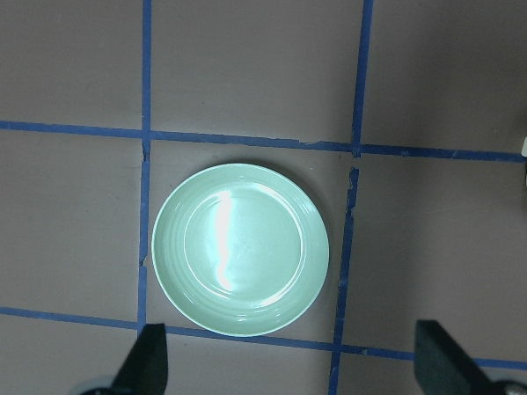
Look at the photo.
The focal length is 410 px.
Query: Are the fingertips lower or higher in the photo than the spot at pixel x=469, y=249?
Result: lower
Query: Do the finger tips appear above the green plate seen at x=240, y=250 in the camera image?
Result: no
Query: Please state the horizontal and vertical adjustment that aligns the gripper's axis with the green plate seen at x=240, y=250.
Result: left 0.031 metres, then down 0.054 metres
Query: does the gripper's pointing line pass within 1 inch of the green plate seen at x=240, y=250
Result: no
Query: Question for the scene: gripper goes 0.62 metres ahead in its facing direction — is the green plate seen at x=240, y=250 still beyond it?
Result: no
